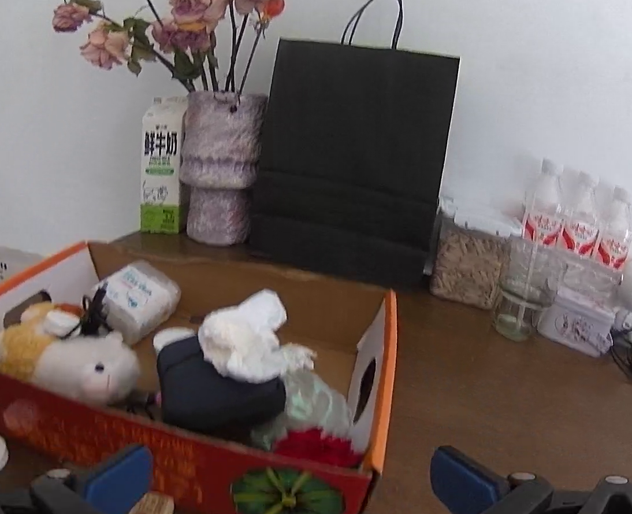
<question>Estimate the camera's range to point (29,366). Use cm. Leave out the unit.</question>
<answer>25.3</answer>
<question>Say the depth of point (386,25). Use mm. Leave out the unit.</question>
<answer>591</answer>
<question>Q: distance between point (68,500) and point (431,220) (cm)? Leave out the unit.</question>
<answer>53.9</answer>
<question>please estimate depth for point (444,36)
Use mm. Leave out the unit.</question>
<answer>585</answer>
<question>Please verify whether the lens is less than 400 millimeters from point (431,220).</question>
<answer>no</answer>
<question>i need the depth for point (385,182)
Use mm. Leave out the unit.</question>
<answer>567</answer>
